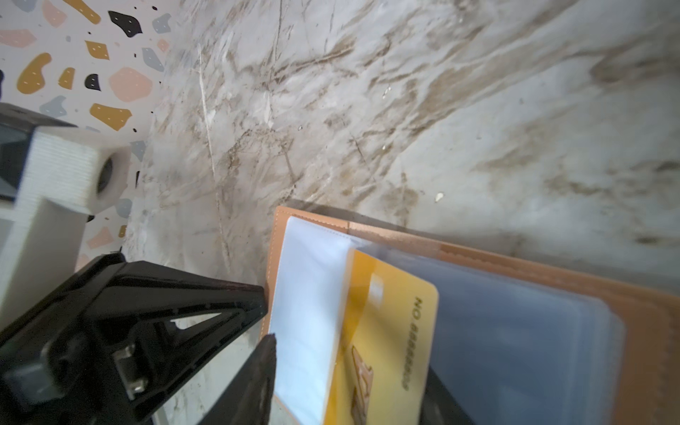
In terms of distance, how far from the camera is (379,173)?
0.119 meters

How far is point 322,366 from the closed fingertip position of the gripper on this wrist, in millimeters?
24

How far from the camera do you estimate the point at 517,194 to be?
8.3cm

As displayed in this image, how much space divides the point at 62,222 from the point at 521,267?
0.185 metres

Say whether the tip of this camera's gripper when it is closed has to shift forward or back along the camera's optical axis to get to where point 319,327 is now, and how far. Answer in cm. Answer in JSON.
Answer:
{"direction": "forward", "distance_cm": 2.1}

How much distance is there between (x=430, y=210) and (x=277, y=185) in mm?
107

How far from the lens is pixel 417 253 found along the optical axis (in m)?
0.101

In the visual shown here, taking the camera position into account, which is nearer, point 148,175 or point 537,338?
point 537,338

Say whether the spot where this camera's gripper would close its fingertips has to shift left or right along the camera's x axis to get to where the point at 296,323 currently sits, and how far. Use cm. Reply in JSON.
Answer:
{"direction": "left", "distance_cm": 2.2}

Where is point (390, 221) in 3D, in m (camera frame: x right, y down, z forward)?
(0.026, 0.004, 0.112)

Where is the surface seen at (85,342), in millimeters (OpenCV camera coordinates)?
(-107, 52, 102)

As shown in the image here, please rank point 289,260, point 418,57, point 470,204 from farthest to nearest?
point 289,260 > point 418,57 > point 470,204

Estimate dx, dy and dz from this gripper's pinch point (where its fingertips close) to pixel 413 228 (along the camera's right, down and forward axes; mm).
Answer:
(34, -43, 9)

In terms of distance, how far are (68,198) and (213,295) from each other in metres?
0.073

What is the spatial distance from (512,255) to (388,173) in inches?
2.27

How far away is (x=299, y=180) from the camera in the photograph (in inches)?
6.11

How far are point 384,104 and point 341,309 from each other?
0.096m

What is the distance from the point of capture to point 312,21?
16.8 cm

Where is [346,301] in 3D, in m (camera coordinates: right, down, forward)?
(0.005, 0.036, 0.103)

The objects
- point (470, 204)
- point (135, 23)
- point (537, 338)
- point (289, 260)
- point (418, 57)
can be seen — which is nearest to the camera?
point (537, 338)

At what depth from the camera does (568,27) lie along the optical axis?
8.0 cm

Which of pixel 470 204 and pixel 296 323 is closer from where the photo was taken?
pixel 470 204

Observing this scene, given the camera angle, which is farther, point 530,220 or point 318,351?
point 318,351

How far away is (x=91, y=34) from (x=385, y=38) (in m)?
0.533

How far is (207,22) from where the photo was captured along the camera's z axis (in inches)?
11.99

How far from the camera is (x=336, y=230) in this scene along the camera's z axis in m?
0.129

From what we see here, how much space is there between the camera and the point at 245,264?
181 millimetres
